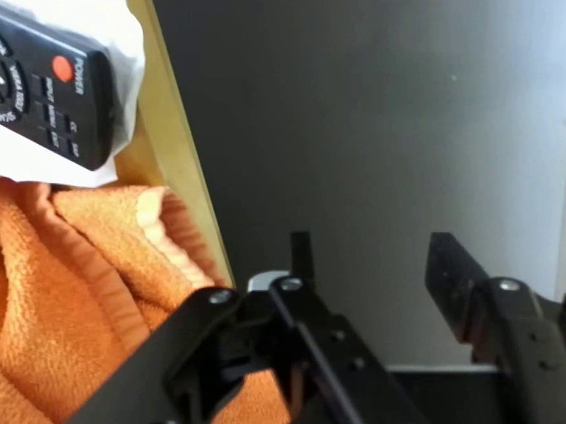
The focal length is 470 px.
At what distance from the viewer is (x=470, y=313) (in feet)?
0.44

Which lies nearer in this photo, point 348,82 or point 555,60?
point 555,60

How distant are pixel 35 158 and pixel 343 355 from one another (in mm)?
170

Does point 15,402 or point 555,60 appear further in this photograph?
point 555,60

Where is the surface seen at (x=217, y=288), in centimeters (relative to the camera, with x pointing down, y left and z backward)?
(2.0, 1.7, -12.0)

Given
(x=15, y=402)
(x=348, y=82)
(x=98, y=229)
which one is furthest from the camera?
(x=348, y=82)

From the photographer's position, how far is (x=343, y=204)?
44.6cm

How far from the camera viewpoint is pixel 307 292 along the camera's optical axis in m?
0.12

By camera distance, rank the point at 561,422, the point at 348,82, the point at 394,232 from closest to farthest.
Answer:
the point at 561,422 → the point at 348,82 → the point at 394,232

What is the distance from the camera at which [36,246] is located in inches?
8.39

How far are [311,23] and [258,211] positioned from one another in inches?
7.85

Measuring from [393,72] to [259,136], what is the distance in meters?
0.14

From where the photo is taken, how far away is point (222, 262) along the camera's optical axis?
24.8 cm

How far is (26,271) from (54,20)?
102 millimetres

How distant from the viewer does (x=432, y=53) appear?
1.142 feet

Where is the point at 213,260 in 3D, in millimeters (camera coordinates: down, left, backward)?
(24, 34, -226)

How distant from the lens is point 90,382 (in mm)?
201

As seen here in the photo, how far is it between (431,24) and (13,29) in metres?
0.27

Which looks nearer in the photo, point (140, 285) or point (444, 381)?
point (444, 381)

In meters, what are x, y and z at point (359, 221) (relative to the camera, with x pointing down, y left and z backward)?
(0.009, -0.073, -0.450)

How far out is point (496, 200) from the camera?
15.19 inches

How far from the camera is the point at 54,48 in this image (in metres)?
0.16

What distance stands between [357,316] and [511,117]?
10.48 inches
